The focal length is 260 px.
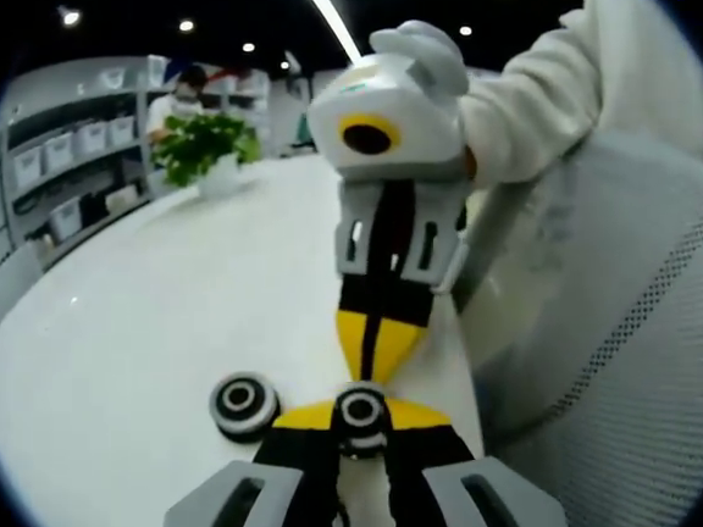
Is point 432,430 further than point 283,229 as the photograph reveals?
No

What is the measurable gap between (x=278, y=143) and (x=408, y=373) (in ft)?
15.476

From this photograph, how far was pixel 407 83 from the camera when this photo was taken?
0.088 meters

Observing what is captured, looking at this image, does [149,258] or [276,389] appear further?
[149,258]

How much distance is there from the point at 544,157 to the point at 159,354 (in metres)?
0.383

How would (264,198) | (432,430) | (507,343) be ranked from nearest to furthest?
(432,430) → (507,343) → (264,198)

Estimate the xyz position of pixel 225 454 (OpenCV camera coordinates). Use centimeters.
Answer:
(-7.3, 10.7, 10.5)

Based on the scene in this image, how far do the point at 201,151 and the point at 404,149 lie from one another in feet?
2.402

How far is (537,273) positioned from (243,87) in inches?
173.07

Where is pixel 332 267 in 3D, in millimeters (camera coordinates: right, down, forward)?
(-21, 5, 286)

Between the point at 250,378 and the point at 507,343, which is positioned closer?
the point at 250,378

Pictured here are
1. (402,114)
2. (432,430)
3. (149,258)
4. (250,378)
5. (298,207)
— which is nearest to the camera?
(432,430)

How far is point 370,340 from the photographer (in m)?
0.143

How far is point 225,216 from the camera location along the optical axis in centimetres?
51.2

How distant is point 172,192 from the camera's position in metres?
1.092

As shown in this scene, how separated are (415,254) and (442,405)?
93 mm

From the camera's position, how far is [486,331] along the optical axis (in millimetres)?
203

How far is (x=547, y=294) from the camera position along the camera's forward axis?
15.1 cm

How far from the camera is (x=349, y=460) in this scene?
10.7 cm

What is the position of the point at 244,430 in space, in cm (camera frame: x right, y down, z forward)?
(-5.7, 8.6, 10.7)

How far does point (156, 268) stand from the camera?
0.320 m

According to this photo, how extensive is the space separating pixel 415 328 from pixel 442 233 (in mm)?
52

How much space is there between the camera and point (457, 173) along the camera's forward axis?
12.5 cm
